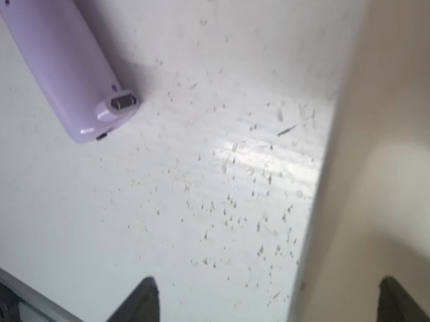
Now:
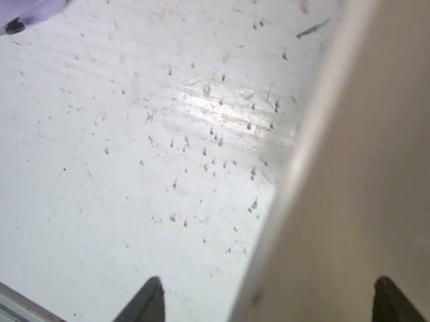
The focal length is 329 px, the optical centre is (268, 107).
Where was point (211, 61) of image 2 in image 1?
[225, 150]
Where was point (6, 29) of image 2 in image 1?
[96, 138]
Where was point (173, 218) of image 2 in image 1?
[205, 261]
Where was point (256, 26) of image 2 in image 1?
[252, 128]
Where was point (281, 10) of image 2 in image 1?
[267, 119]
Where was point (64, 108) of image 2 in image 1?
[129, 182]
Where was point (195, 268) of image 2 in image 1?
[223, 300]
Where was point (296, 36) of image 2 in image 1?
[277, 135]
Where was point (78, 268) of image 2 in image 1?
hidden
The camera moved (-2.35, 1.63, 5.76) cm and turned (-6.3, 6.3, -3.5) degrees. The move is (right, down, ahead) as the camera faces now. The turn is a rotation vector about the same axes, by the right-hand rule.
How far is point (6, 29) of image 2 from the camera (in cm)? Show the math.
In image 1: (96, 138)
Lens distortion: small, but non-square pixels can throw off triangulation
Depth ≈ 12.0 cm
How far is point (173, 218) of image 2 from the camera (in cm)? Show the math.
In image 1: (205, 261)
Lens distortion: small, but non-square pixels can throw off triangulation
Depth ≈ 15.3 cm
